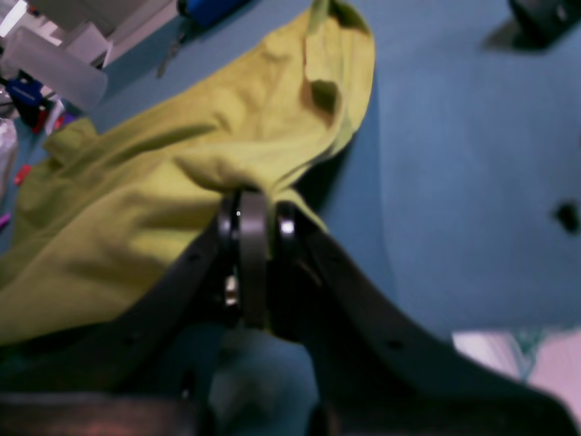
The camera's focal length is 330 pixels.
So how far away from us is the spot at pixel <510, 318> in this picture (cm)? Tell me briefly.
17.4 centimeters, roughly.
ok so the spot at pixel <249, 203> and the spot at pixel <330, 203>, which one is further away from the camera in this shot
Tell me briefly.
The spot at pixel <330, 203>.
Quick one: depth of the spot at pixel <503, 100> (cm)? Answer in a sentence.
The depth is 21.1 centimeters.
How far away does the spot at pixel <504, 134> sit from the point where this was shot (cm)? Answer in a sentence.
It's about 20.5 centimeters away.
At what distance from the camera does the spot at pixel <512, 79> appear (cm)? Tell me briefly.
Looks like 21.3 centimeters.
